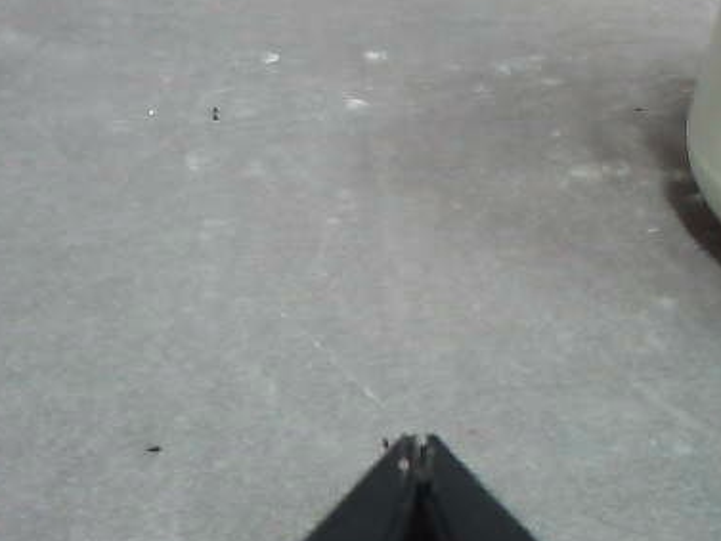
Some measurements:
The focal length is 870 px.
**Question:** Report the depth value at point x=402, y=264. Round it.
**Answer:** 36 centimeters

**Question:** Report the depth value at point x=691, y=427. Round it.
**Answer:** 28 centimeters

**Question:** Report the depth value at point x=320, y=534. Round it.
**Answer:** 10 centimeters

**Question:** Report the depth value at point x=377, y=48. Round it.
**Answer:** 56 centimeters

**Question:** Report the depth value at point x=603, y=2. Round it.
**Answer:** 63 centimeters

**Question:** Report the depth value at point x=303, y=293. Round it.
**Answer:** 34 centimeters

